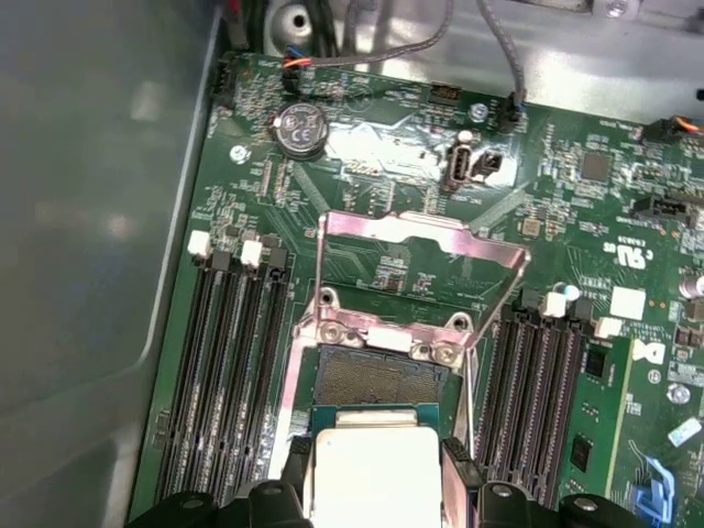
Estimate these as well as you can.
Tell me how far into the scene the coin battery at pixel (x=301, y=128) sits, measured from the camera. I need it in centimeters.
The camera is 17.5 centimeters from the coin battery at pixel (x=301, y=128).
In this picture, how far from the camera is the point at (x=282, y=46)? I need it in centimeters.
Roughly 19.9 centimeters.
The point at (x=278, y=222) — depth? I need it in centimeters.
The camera is 18.0 centimeters from the point at (x=278, y=222).
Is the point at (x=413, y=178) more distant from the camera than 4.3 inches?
Yes
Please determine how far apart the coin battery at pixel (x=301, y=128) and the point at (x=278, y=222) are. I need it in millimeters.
Best guess: 39 millimeters.
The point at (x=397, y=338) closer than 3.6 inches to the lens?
No
